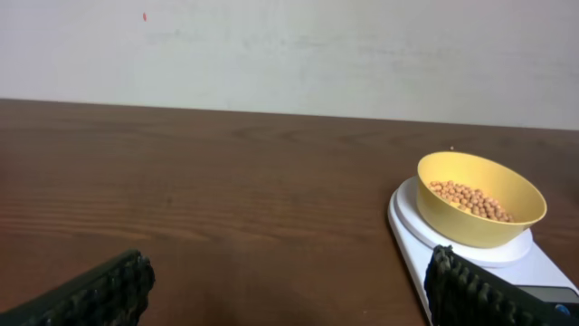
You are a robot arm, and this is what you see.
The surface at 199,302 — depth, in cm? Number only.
25.0
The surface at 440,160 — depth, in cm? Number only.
34.3
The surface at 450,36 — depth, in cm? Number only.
56.1
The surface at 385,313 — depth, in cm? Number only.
25.7
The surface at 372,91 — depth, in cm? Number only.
60.5
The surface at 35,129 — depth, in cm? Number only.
47.0
